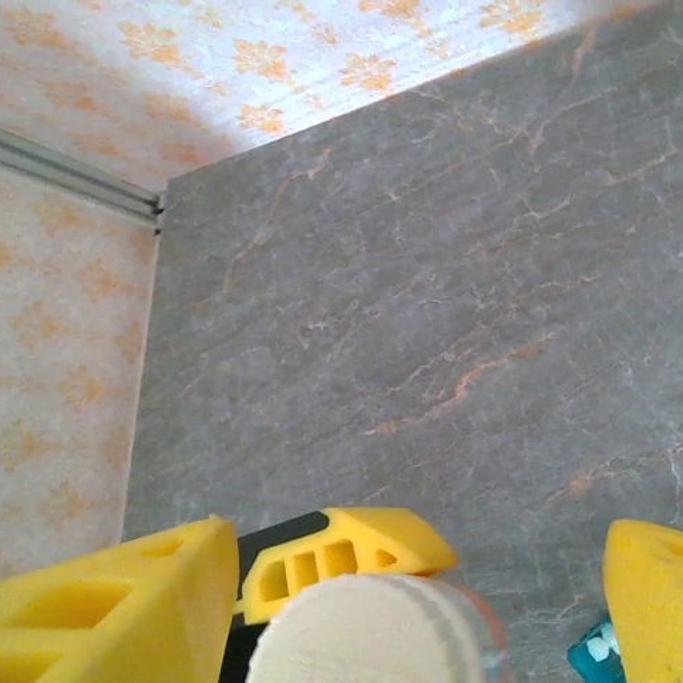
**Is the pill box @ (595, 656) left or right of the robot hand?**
right

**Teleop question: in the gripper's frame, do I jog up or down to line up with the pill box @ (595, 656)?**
down

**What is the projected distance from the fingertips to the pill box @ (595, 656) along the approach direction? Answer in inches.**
about 5.9 inches

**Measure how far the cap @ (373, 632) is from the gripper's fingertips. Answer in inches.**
about 0.9 inches

